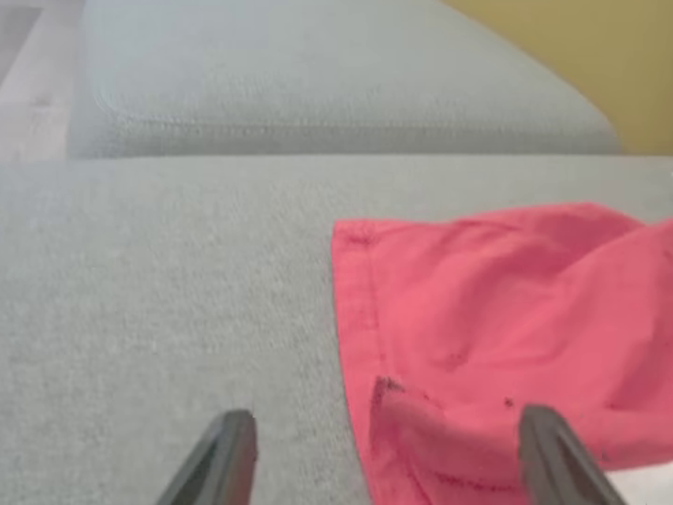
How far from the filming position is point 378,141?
2.123ft

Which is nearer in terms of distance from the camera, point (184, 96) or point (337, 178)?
point (337, 178)

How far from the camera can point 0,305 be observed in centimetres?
27.1

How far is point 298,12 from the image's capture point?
0.85 metres

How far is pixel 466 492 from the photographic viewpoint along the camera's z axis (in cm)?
19.0

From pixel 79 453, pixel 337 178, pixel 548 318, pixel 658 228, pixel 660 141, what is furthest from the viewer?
pixel 660 141

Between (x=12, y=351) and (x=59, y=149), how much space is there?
1214 millimetres

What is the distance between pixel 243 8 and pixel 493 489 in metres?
0.75

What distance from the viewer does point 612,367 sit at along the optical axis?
24.2 centimetres

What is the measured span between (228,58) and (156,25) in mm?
141

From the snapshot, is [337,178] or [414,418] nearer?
[414,418]

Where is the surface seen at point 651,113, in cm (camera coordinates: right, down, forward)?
(35.7, -15.6, 76.2)

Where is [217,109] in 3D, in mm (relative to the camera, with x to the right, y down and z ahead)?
(-102, -122, 621)

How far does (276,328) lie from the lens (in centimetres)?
26.8

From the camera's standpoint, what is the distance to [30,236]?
0.32 m

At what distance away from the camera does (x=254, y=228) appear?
1.119ft

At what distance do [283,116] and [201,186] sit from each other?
25.4cm

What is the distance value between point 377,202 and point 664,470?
0.778 feet

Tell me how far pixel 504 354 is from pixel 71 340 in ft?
0.54

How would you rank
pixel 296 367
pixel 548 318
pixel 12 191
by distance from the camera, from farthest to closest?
1. pixel 12 191
2. pixel 548 318
3. pixel 296 367

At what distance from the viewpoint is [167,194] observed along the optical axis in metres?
0.38

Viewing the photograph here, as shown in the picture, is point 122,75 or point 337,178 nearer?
point 337,178

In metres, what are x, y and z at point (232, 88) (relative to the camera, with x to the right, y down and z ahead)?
(-0.092, -0.146, 0.644)
